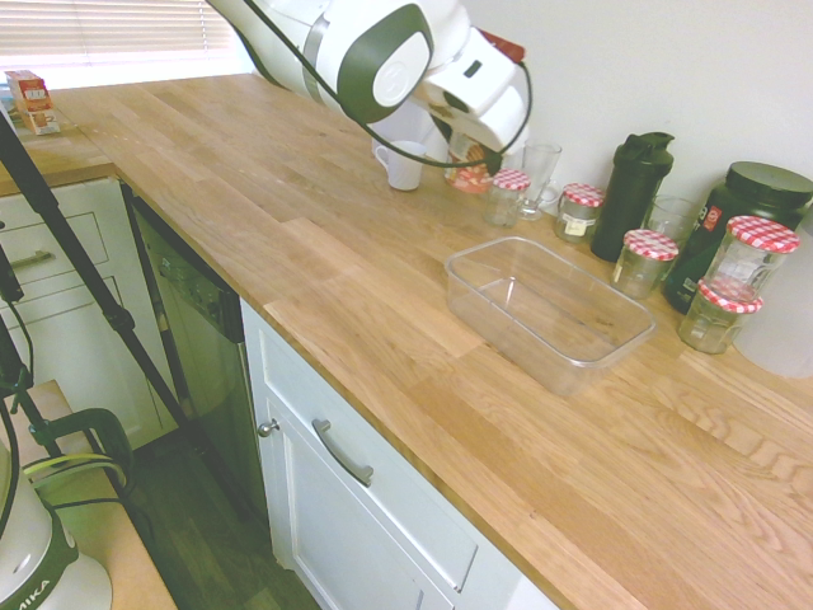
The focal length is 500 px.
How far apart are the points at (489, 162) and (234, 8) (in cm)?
34.7
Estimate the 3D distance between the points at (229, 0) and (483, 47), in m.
0.247
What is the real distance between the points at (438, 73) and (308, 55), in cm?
14.0
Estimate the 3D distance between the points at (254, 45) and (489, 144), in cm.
27.1
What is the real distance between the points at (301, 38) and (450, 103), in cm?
16.5
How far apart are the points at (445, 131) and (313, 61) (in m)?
0.278
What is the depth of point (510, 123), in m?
0.544
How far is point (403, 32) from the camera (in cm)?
42.8
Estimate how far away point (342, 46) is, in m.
0.422
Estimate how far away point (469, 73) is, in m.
0.510
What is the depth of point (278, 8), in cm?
46.5
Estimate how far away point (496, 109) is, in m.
0.527
